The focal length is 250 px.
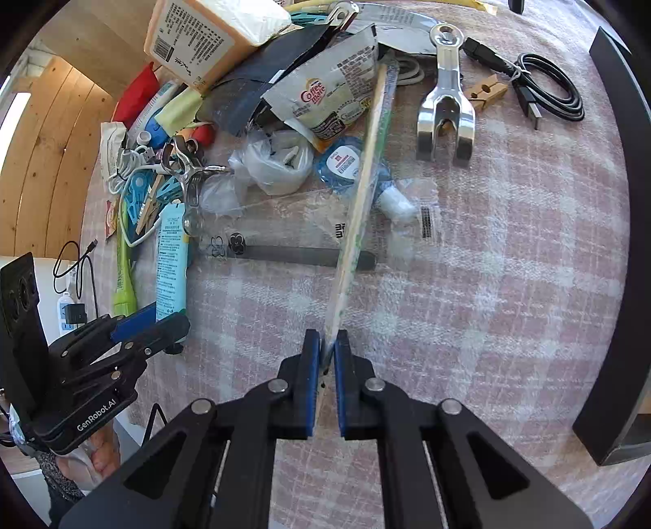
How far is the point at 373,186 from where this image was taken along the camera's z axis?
101 mm

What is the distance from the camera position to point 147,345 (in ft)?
0.40

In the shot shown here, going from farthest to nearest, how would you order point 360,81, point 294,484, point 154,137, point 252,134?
point 154,137, point 294,484, point 252,134, point 360,81

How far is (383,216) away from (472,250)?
48mm

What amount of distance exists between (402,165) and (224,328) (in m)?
0.15

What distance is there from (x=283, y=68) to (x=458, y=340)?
154mm

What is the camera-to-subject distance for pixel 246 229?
0.15 m

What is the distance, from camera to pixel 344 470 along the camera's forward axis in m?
0.13

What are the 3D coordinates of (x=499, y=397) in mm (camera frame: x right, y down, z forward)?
(93, 67, 97)

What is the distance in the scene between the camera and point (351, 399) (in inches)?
2.90

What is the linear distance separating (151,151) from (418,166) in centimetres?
23.6

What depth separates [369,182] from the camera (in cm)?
10.0

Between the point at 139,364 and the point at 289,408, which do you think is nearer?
the point at 289,408

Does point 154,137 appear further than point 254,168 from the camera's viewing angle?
Yes

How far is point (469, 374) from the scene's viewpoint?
0.344ft

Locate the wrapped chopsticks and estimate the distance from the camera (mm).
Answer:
(362, 195), 102 mm

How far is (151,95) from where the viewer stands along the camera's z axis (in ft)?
0.63

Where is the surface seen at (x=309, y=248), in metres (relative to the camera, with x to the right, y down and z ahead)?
(-0.009, -0.013, 0.135)
